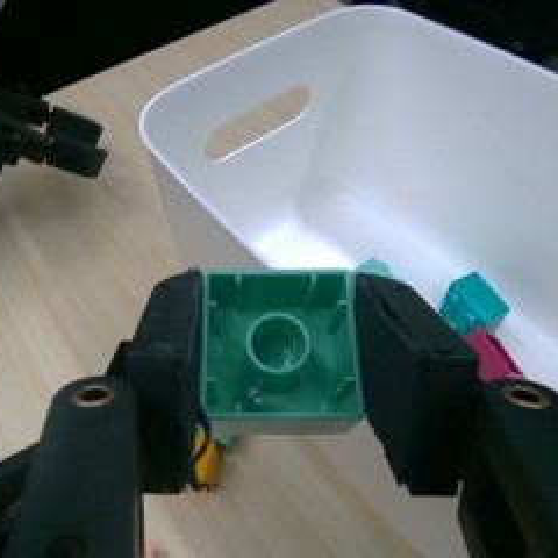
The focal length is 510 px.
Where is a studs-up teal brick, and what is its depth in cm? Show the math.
Position in the image: (473, 308)
Edges: (452, 285), (494, 332)
Apparent size = sqrt((494 - 452)^2 + (332 - 285)^2) = 63 px
Physical size ≈ 3.7 cm
Distance = focal length * physical size / apparent size = 510 * 3.7 / 63 = 30.0 cm
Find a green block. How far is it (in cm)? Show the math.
Position in the image: (280, 387)
Edges: (282, 270), (282, 433)
Apparent size = 433 - 270 = 163 px
Physical size ≈ 3.4 cm
Distance = focal length * physical size / apparent size = 510 * 3.4 / 163 = 10.6 cm
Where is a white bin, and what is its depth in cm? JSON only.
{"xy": [452, 166], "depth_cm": 31.9}
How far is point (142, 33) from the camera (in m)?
0.65
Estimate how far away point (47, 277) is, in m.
0.38
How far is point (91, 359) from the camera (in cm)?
33.6
